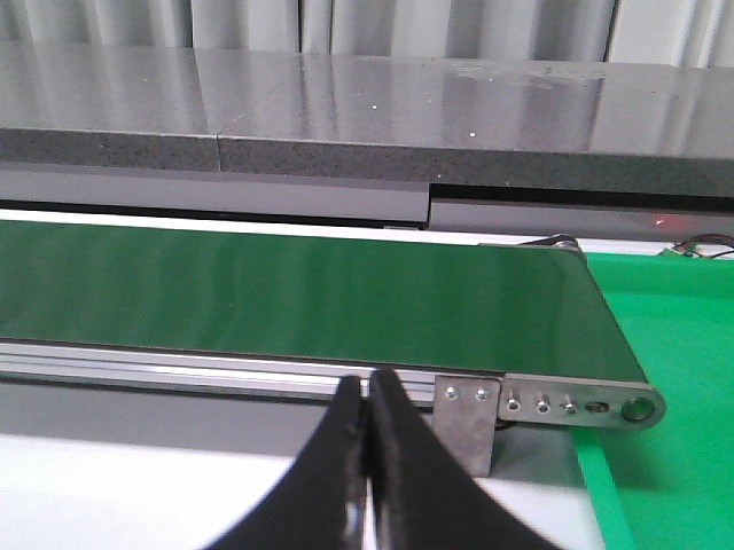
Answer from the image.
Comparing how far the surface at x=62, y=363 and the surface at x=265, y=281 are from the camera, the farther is the surface at x=265, y=281.
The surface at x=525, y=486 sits 318mm from the camera.
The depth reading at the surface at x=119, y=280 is 372mm.
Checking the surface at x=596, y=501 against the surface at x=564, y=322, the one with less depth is the surface at x=596, y=501.
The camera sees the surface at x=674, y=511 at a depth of 301mm.
